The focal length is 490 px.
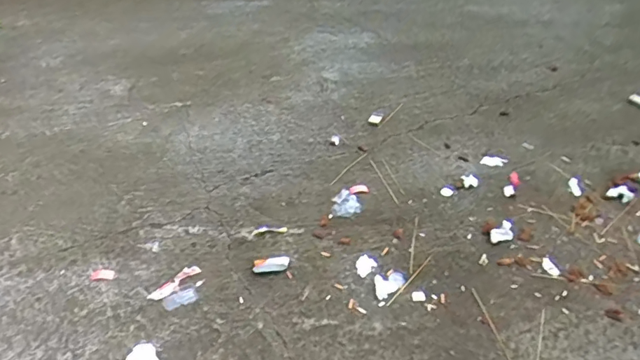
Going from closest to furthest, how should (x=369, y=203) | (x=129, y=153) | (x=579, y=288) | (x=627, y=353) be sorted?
(x=627, y=353) → (x=579, y=288) → (x=369, y=203) → (x=129, y=153)

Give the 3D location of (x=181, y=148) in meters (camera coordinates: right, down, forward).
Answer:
(-0.742, -0.170, 2.622)

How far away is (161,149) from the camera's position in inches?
103.49

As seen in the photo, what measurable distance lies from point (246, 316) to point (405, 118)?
165.6 centimetres

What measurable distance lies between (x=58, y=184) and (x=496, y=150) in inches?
88.70

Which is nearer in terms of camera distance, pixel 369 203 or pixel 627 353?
pixel 627 353

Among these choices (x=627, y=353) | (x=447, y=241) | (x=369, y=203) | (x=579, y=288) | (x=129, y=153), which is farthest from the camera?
(x=129, y=153)

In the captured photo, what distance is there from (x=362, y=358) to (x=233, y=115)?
5.839ft

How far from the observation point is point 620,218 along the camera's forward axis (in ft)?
6.434

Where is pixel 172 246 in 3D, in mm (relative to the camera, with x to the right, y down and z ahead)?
(-604, 271, 2012)

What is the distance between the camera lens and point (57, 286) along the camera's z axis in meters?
1.872

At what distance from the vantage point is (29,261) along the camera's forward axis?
78.00 inches

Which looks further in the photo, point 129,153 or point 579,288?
point 129,153

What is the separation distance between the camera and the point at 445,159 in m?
2.461

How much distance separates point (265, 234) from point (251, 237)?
0.056m

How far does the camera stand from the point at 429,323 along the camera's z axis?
1.651 m

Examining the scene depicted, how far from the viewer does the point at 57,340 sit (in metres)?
1.659

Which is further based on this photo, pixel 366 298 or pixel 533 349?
pixel 366 298

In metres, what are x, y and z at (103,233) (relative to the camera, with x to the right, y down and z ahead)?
(-0.924, 0.229, 2.100)

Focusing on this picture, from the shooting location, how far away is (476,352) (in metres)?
1.557

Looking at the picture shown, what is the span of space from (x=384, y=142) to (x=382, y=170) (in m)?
0.266

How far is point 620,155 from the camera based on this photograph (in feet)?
7.937

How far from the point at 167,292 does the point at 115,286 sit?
0.677 feet
